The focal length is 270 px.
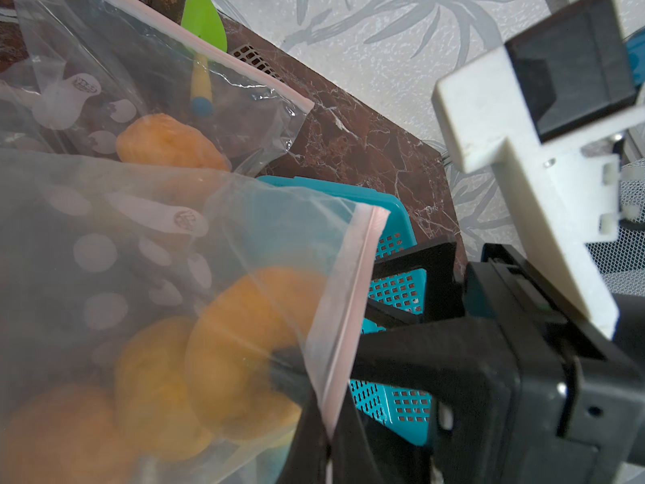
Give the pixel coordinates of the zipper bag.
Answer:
[111, 252]

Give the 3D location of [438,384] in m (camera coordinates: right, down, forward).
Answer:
(0.032, 0.037, 0.074)

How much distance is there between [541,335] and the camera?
0.249ft

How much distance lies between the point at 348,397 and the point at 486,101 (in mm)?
94

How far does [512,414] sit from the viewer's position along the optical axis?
6.4 centimetres

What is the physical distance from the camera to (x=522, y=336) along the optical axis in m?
0.073

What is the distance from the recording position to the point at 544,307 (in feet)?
0.286

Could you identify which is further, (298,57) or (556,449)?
(298,57)

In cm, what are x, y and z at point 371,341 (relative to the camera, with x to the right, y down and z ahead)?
(1.6, 3.1, 8.9)

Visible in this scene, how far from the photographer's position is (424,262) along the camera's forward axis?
15.4 centimetres

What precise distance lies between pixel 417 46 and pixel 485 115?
61.8 cm

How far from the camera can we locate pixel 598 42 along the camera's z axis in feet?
0.236

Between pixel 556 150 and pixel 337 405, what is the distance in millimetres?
93

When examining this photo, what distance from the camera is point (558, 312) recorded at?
0.085 metres

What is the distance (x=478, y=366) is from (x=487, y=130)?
0.215 ft

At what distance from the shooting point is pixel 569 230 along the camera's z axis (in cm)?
8.6

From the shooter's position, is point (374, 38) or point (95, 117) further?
point (374, 38)
